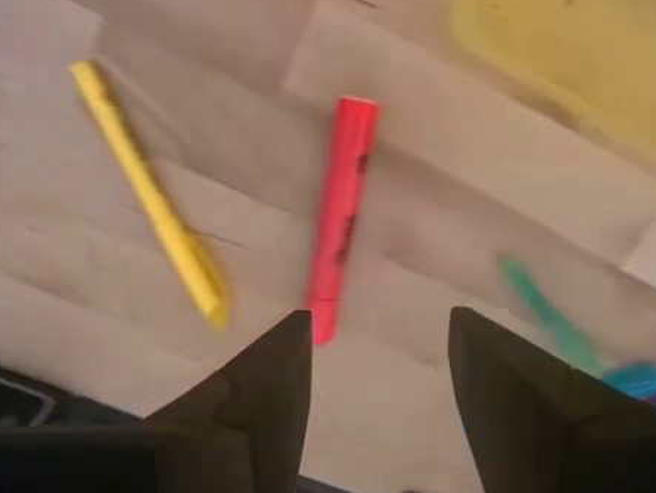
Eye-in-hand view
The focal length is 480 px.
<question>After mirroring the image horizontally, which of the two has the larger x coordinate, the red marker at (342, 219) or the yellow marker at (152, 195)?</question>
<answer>The yellow marker</answer>
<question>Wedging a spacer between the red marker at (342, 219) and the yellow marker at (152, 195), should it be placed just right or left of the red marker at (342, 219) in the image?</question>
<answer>Left</answer>
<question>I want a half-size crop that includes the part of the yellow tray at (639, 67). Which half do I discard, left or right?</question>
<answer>Left</answer>
